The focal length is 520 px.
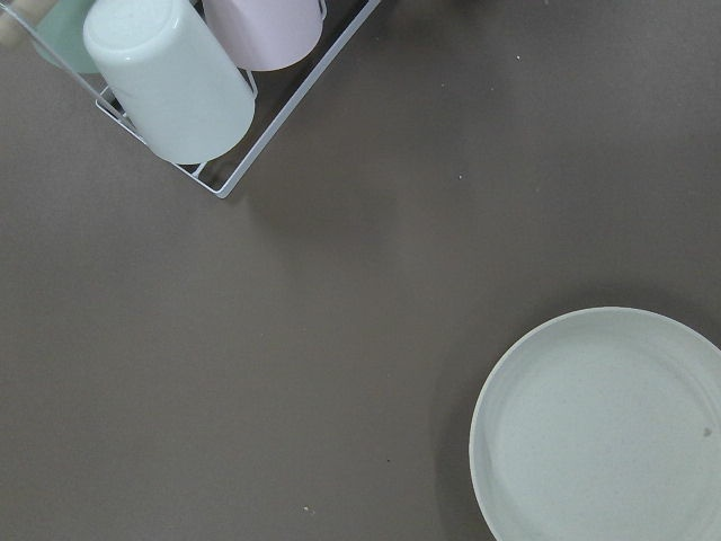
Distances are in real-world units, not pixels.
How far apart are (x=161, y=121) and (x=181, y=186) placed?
128mm

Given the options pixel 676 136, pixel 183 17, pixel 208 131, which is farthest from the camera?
pixel 676 136

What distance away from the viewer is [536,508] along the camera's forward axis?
36.3 cm

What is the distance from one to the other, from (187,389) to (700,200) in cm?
41.5

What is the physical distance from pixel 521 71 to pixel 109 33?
11.93 inches

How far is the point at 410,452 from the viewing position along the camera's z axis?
14.96 inches

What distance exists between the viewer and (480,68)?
424 mm

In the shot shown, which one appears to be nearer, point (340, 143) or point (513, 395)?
point (513, 395)

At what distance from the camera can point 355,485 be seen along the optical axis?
0.378 meters

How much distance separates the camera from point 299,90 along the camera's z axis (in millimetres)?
422

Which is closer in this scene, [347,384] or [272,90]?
[347,384]

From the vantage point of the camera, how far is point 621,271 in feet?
1.289

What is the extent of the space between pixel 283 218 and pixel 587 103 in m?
0.257

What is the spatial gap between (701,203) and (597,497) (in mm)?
232

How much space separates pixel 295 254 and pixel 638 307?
0.260 m

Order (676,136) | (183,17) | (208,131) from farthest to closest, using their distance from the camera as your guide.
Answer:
(676,136), (208,131), (183,17)

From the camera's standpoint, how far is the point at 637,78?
0.415 meters

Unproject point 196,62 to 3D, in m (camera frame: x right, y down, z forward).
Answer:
(-0.089, -0.114, 0.283)

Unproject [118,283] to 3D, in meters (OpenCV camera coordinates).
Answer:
(-0.190, 0.008, 0.411)

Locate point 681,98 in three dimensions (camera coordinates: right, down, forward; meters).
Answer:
(0.252, -0.138, 0.411)

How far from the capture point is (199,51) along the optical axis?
284 mm

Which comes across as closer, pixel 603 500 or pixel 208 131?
pixel 208 131

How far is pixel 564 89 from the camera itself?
0.417m
